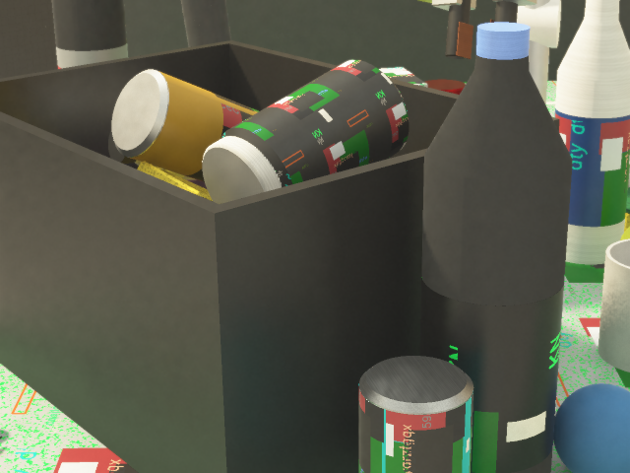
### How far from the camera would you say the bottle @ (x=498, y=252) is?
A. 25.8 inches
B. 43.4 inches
A.

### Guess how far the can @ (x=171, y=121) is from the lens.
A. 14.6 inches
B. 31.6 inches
B.

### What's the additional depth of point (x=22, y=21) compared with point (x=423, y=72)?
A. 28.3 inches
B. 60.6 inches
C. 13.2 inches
B.

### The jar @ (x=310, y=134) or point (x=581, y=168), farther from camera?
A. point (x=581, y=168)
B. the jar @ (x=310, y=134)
A.

